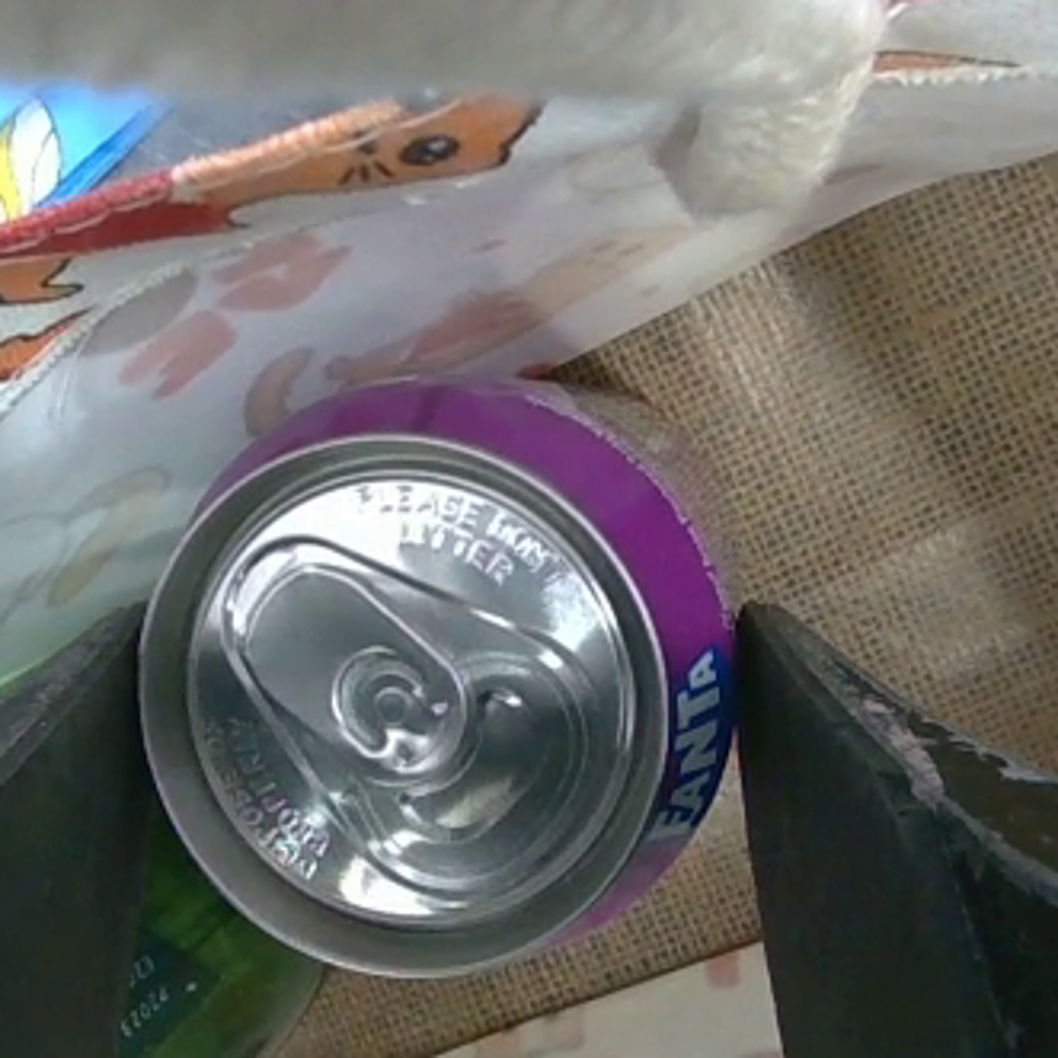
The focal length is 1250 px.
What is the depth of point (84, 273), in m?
0.100
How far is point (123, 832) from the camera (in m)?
0.119
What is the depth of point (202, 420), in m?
0.154
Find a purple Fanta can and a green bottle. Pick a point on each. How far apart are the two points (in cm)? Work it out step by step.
Purple Fanta can: pixel (439, 647), depth ≈ 12.2 cm
Green bottle: pixel (218, 992), depth ≈ 15.7 cm
Offset across the image ≈ 5.7 cm
Depth offset = 15.7 - 12.2 = 3.5 cm
Straight-line distance = √(offset across the image² + depth offset²) = √(5.7² + 3.5²) = 6.7 cm
